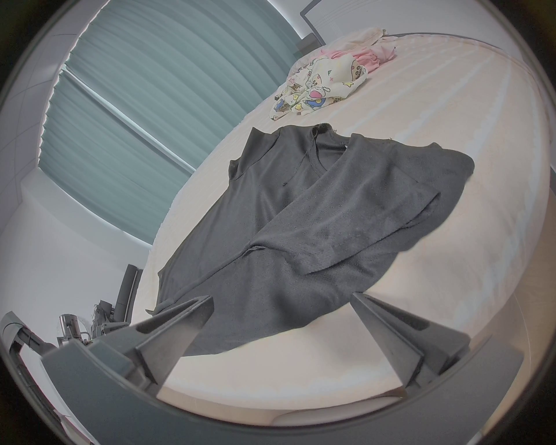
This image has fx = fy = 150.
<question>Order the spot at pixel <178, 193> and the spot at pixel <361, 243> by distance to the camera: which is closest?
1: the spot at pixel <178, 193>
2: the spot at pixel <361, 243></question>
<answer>2</answer>
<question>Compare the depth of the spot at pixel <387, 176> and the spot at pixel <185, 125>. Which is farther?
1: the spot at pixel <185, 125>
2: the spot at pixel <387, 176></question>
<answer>1</answer>
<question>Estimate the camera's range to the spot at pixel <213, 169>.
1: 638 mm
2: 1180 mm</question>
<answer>1</answer>
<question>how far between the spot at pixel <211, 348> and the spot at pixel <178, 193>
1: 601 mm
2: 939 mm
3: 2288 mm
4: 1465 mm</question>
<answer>4</answer>
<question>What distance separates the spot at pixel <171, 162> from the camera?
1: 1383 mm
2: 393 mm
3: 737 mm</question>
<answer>1</answer>
